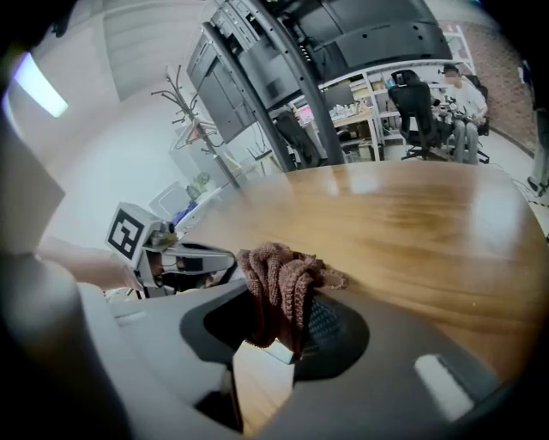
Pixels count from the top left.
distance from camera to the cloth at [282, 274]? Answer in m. 0.091 m
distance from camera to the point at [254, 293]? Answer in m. 0.087 m
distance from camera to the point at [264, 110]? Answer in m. 0.383 m
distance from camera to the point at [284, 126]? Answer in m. 1.118 m
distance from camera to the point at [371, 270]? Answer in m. 0.117 m
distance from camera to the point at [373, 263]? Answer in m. 0.120 m
